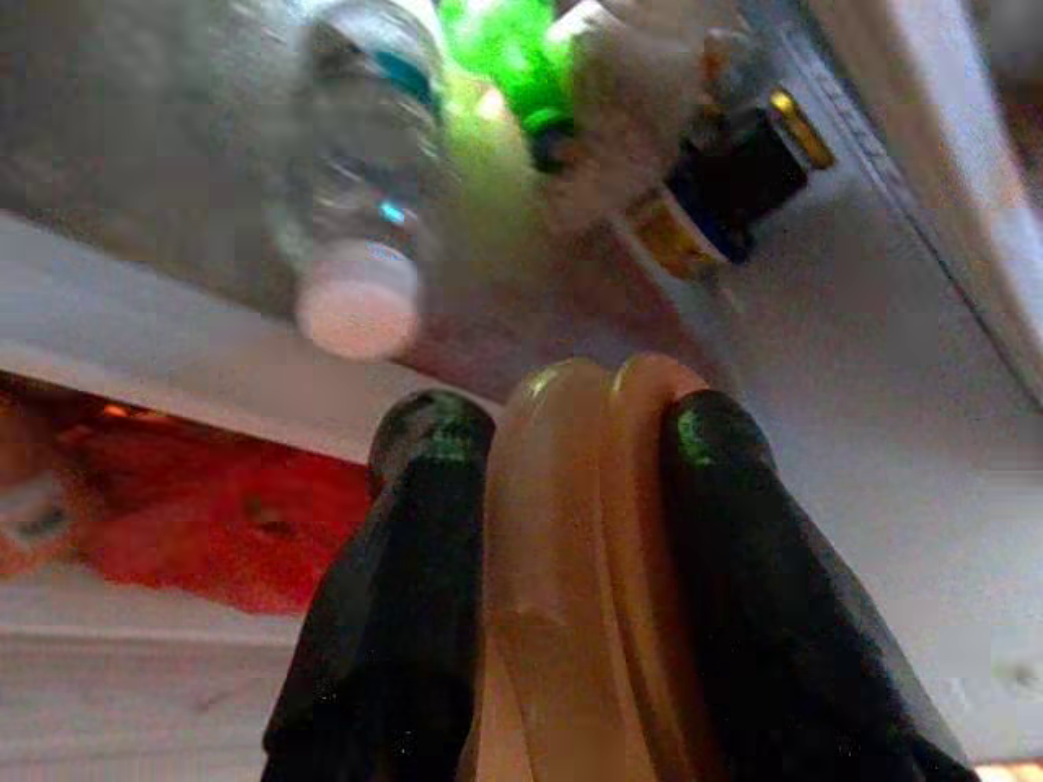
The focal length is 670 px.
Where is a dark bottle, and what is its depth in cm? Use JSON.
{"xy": [758, 569], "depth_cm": 6.1}
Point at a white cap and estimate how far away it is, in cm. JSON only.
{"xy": [360, 292], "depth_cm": 16.4}
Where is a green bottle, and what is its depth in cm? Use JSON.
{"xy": [494, 36], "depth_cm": 35.2}
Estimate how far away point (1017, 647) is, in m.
0.350
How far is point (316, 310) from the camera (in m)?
0.163
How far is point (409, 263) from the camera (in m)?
0.178
